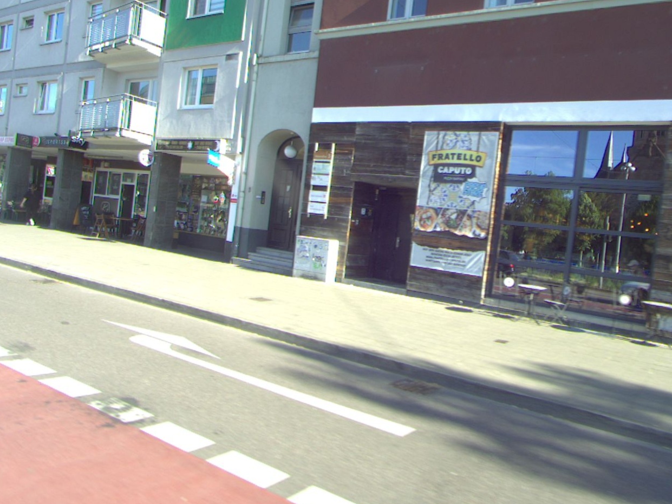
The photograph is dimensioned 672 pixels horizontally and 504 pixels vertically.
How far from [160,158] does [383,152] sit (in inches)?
355

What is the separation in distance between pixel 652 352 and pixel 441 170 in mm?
5674

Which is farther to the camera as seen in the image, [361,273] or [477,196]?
[361,273]

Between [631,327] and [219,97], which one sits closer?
[631,327]

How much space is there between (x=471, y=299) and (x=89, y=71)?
17352 mm

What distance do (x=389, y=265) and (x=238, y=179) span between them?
213 inches

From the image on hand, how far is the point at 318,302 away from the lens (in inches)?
412

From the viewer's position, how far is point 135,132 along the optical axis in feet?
59.2

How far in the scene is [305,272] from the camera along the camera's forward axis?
545 inches

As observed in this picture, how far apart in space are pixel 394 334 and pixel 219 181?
1391cm

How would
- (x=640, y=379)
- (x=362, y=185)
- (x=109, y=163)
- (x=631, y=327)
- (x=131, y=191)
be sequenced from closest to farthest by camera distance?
(x=640, y=379), (x=631, y=327), (x=362, y=185), (x=109, y=163), (x=131, y=191)

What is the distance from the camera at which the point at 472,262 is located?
11302 millimetres

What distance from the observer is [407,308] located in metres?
10.6

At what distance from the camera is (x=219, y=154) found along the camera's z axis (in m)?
16.1

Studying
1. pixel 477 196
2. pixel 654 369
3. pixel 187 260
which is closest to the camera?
pixel 654 369

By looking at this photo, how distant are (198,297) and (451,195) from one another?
18.6 ft

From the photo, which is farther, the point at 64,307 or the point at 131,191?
the point at 131,191

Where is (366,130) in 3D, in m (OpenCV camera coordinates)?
(0.77, -2.90, 13.19)

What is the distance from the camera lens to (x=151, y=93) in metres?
19.9

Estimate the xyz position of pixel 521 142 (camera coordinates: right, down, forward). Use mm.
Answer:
(5183, -2950, 14373)

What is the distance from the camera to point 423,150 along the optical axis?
12145 mm

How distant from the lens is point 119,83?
2094cm

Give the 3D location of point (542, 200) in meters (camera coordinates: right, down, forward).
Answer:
(6.57, -1.59, 16.31)
